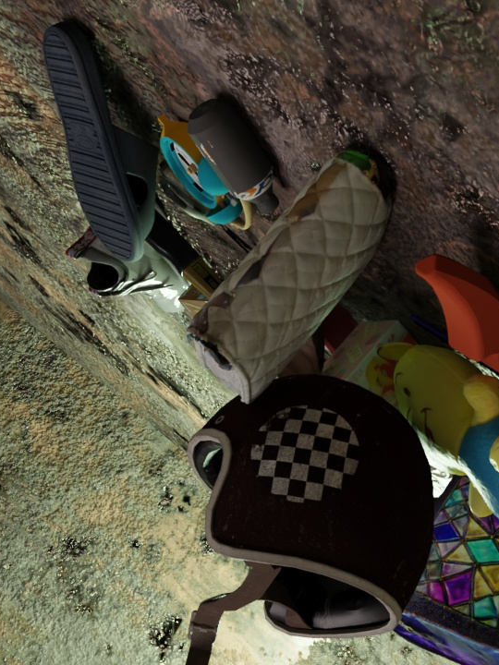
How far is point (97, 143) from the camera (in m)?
0.858
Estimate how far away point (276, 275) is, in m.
0.633
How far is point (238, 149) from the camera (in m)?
0.728
